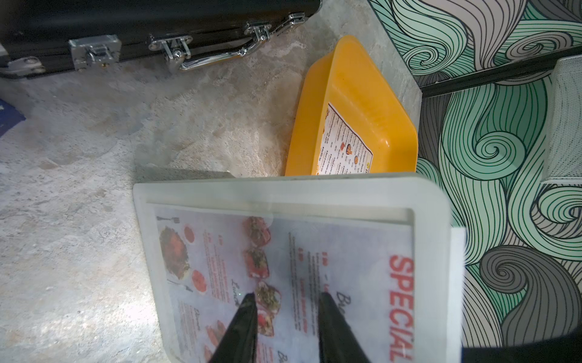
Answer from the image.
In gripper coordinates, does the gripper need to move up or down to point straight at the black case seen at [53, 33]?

up

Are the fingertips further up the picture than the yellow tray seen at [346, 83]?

no

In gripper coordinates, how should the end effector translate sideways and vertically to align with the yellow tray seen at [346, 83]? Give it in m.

right by 0.106 and up by 0.076

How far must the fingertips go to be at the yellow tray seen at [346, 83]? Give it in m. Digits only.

0.359

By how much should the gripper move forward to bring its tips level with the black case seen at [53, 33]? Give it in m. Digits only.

0.071

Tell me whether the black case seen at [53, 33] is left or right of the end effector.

left

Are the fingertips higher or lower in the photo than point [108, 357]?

higher

